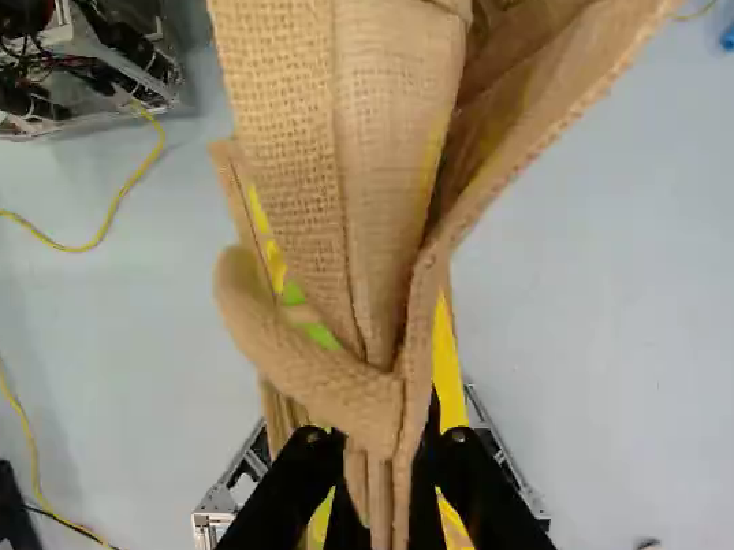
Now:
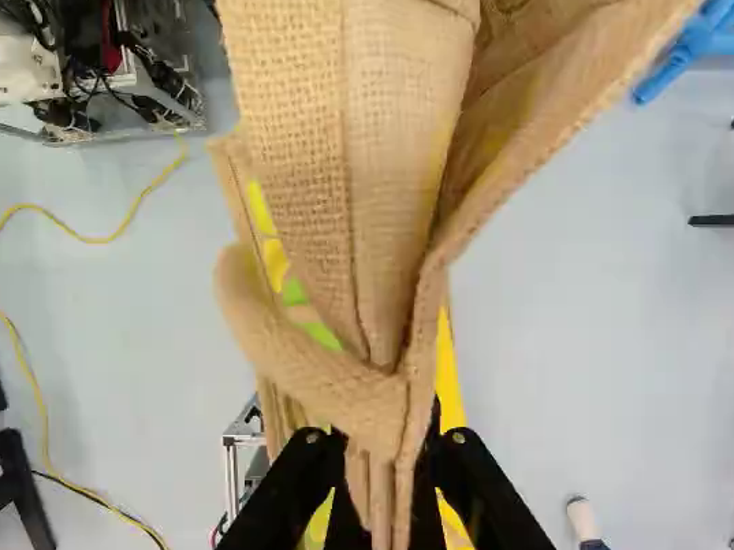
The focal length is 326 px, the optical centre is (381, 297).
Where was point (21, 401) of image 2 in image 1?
[8, 429]
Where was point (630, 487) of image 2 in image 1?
[714, 529]
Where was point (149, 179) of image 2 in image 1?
[128, 175]
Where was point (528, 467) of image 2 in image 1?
[589, 508]
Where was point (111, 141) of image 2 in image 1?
[81, 131]
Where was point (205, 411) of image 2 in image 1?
[204, 441]
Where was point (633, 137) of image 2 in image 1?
[723, 93]
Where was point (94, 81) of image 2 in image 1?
[23, 40]
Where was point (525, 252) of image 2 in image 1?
[586, 245]
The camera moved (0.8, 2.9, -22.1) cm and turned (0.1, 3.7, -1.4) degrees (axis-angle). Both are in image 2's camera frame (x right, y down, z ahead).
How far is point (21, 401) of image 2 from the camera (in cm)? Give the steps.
Same point in image 1: (8, 429)
Lens distortion: too large to triangulate
Depth by eye: about 125.6 cm
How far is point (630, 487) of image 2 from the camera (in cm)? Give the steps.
Same point in image 1: (714, 529)
Lens distortion: too large to triangulate
Depth by eye: about 144.0 cm
